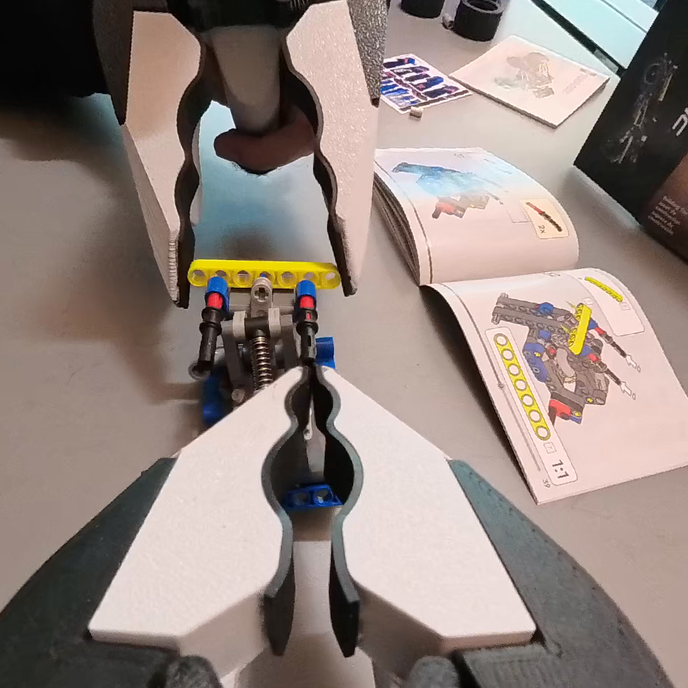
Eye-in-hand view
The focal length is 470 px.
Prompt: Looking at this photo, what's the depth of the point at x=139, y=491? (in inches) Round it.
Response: 3 inches

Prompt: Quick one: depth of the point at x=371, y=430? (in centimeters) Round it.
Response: 10 centimeters

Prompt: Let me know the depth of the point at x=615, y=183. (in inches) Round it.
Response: 14 inches

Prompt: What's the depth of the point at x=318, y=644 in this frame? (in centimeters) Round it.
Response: 15 centimeters

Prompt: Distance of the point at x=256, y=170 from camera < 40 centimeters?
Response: yes

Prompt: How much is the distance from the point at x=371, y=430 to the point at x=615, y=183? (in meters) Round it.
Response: 0.34 meters

